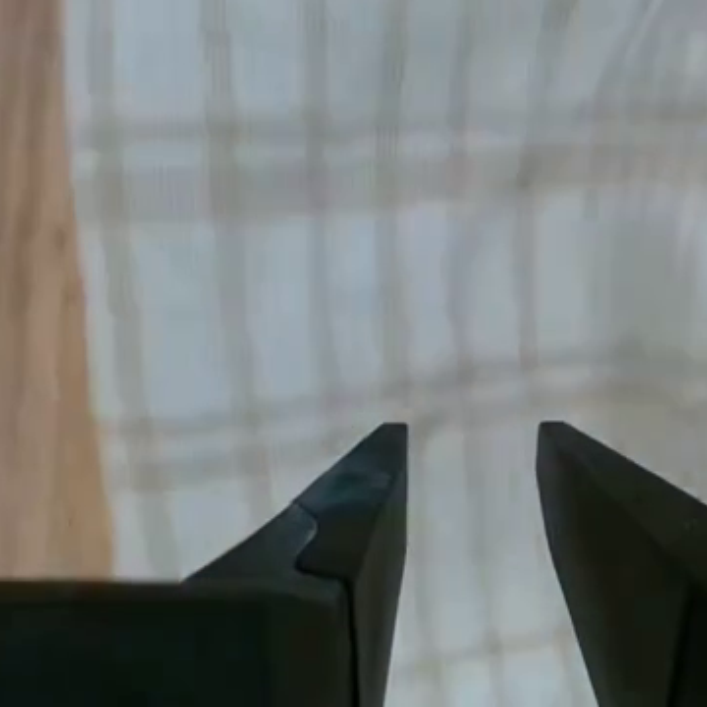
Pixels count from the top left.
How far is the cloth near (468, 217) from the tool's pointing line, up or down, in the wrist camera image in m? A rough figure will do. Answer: 0.03 up
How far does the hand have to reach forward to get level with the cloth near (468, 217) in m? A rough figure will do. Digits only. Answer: 0.10
